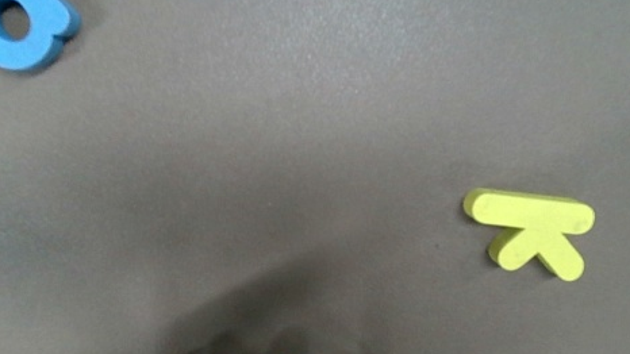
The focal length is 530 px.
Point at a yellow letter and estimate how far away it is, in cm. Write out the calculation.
Position in the image: (531, 233)
Endpoints: (518, 268), (531, 194)
Size in the image = √((531 - 518)² + (268 - 194)²) = 75 px
Real size ≈ 2.0 cm
Distance = focal length × real size / size in the image = 530 × 2.0 / 75 = 14.1 cm
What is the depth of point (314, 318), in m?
0.15
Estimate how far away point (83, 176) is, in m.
0.14
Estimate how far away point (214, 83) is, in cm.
13.7
